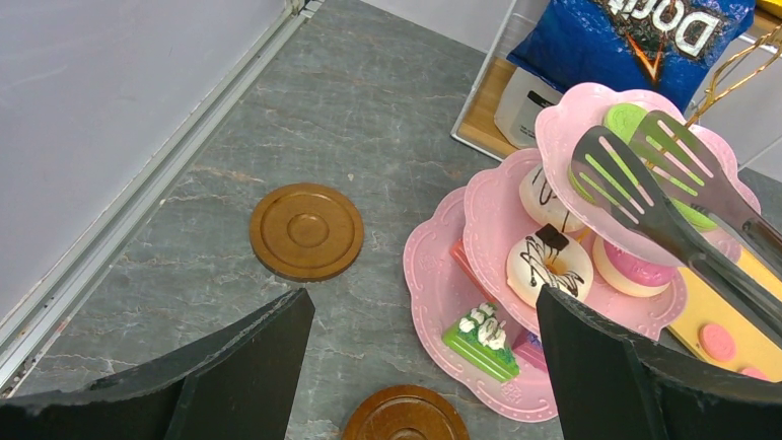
Annotating this image, I draw a line starting at the pink donut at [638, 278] and ending at the gripper. Does it head left or right?
left
A puck slides from the pink donut horizontally toward the right border of the image. Will it go over the image's central vertical line?
no
